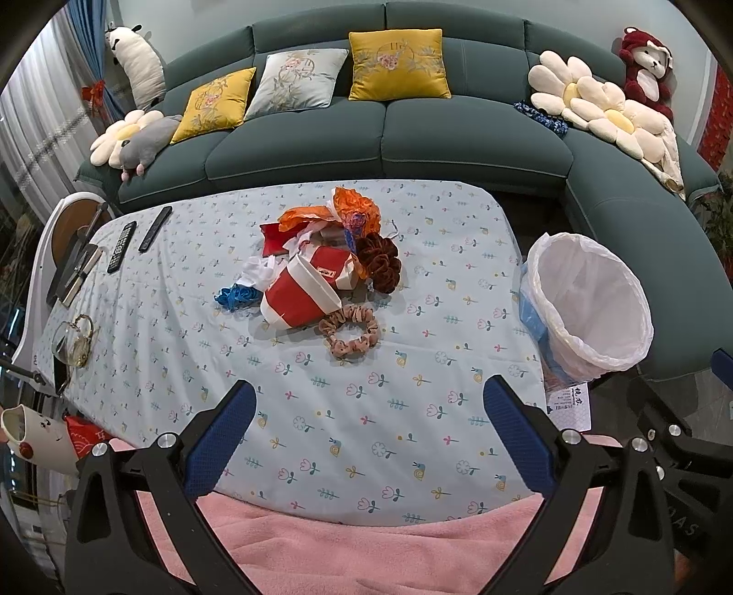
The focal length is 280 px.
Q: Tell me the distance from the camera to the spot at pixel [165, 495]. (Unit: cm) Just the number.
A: 4.3
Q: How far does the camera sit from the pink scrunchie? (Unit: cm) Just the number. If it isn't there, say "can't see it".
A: 37.0
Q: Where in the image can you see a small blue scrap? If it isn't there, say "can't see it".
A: [235, 296]
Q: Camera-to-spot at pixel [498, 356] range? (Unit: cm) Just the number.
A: 32.9
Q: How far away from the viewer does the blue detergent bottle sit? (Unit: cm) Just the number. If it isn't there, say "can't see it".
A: can't see it
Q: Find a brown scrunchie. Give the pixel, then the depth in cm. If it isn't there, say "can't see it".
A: [379, 262], 36.4 centimetres
